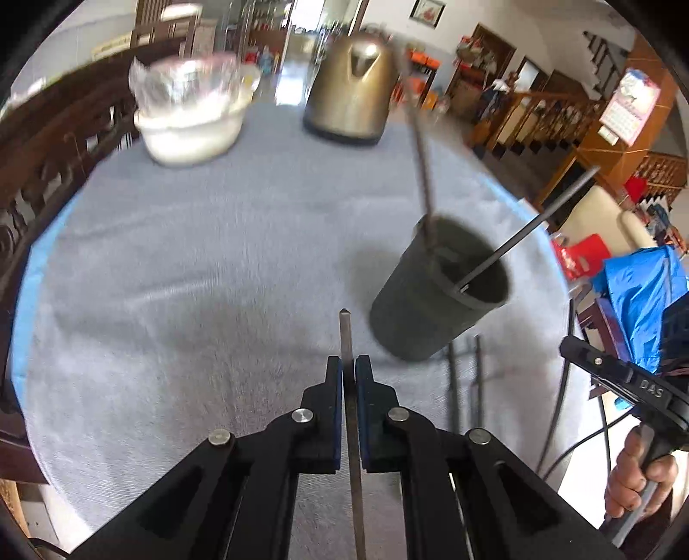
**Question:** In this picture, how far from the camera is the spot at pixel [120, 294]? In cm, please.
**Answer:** The camera is 16.3 centimeters from the spot at pixel [120, 294].

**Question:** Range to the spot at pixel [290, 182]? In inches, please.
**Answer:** 11.4 inches, roughly.

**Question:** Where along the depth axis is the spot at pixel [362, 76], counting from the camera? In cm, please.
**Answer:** Roughly 28.0 centimeters.

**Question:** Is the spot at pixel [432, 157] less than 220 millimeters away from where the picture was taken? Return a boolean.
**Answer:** False

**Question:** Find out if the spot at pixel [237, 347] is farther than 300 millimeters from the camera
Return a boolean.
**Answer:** False

